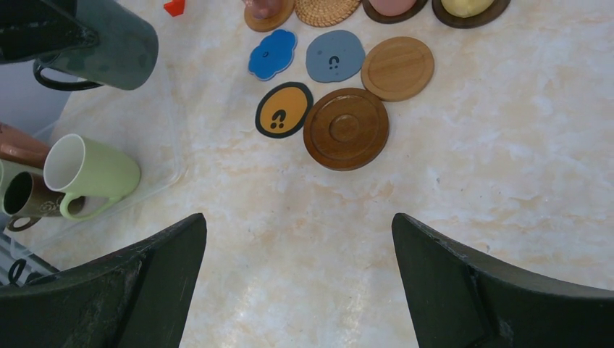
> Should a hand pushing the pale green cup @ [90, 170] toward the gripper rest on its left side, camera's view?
Yes
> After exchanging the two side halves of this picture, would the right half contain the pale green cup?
Yes
